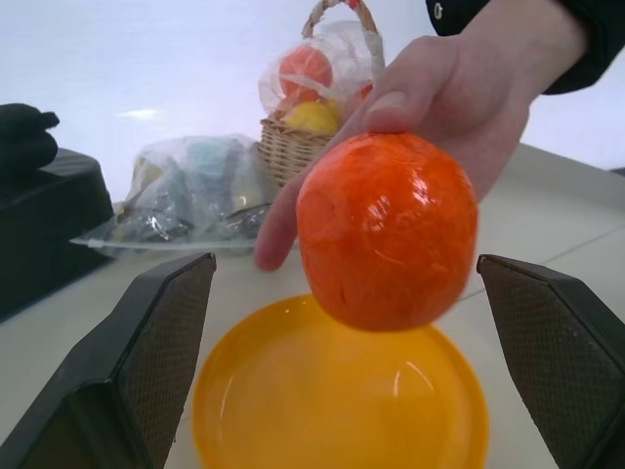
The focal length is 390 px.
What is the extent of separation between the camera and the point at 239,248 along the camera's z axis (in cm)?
44.5

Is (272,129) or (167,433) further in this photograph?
(272,129)

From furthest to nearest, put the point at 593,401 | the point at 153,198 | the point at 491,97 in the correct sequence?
1. the point at 153,198
2. the point at 491,97
3. the point at 593,401

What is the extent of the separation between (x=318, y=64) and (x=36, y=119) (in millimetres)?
328

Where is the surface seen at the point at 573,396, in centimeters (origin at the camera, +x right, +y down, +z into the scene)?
(4.6, 2.8, 6.7)

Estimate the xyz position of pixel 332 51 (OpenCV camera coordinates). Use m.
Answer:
(0.025, -0.241, 0.499)

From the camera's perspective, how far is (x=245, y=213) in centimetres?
45.1

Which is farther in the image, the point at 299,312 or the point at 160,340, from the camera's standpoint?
the point at 299,312

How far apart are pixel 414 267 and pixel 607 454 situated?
0.168ft

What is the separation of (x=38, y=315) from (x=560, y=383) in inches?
16.63

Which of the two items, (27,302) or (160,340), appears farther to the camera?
(27,302)

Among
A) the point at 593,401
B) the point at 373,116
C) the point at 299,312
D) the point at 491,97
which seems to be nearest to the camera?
the point at 593,401

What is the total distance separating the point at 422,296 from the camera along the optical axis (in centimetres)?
10.2

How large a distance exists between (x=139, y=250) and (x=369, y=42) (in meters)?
0.374

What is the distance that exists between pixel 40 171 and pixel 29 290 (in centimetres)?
12.9

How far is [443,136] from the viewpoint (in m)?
0.169

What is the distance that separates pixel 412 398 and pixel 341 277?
210mm

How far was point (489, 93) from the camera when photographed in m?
0.156

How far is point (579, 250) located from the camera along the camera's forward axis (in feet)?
1.460

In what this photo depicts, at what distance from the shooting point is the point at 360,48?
483 mm

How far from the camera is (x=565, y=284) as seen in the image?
0.075 metres

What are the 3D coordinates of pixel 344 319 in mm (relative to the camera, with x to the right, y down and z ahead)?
(9, 24, 114)

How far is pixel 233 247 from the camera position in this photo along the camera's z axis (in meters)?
0.446
